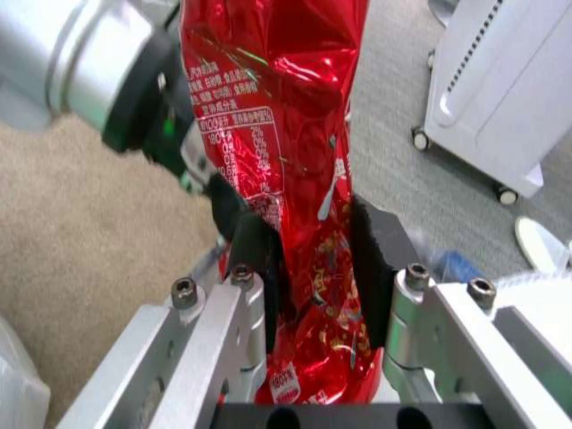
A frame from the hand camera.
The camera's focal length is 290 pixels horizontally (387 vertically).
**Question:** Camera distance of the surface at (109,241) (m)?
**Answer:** Roughly 0.532 metres.

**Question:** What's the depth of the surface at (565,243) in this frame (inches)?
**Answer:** Around 33.2 inches.

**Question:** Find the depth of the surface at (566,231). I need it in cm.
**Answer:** Somewhere near 89.3 centimetres.

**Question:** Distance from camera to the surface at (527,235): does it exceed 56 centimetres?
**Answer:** yes

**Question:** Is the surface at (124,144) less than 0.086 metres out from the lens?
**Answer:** no

